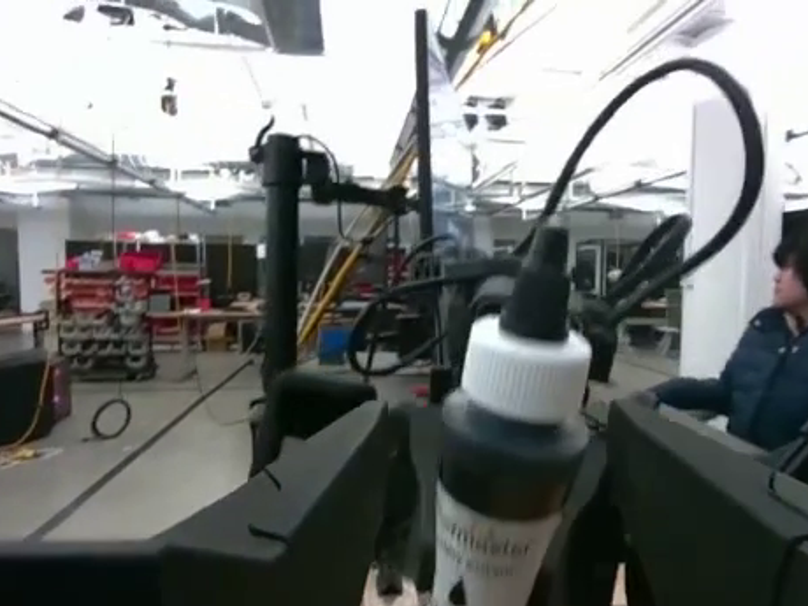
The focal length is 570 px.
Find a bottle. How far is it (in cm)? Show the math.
Position in the image: (517, 436)
Edge pixels: (445, 425), (587, 438)
Apparent size = sqrt((587 - 445)**2 + (438 - 425)**2) = 143 px
Real size ~ 3.0 cm
Distance = focal length * real size / apparent size = 570 * 3.0 / 143 = 12.0 cm
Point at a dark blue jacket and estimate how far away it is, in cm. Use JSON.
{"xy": [770, 389], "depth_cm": 120.8}
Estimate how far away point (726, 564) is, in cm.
7.0
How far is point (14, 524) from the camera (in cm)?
260.3
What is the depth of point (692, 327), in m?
3.818
